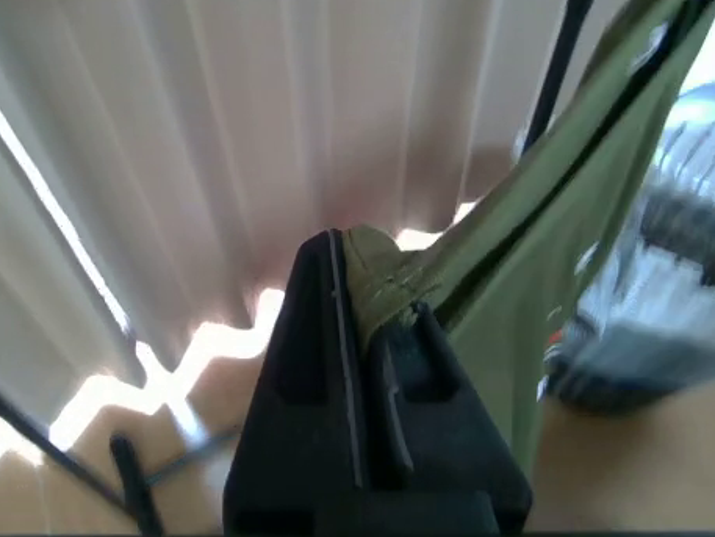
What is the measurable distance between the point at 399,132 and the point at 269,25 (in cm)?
33.7

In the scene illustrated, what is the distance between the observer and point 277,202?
0.892 meters

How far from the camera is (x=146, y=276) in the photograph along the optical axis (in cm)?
84.2

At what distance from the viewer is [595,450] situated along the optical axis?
97.1 cm

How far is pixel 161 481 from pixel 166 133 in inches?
24.86

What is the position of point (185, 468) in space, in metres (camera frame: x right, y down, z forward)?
(-0.325, 0.377, 0.918)

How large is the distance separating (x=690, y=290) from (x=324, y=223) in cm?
59.5

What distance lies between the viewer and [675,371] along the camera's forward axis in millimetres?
861

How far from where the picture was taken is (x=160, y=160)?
707mm

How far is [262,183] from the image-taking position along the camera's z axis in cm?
85.1

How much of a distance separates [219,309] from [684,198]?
0.877 meters

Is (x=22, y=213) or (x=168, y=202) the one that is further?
(x=168, y=202)

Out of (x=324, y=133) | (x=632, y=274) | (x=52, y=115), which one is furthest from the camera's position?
(x=324, y=133)

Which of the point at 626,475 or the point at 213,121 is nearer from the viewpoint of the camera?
the point at 213,121

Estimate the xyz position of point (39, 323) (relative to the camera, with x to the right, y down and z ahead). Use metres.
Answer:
(-0.550, 0.095, 0.818)

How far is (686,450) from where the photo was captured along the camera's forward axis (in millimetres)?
977

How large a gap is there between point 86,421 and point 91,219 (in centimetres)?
48.8

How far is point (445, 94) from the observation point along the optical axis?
3.088ft

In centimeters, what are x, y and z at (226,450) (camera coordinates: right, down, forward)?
(-25.5, 35.0, 95.0)

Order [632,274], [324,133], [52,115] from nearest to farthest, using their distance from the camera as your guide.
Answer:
1. [52,115]
2. [632,274]
3. [324,133]

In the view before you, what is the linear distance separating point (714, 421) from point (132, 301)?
1098mm

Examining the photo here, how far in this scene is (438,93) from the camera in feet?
3.051

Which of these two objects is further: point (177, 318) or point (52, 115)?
point (177, 318)
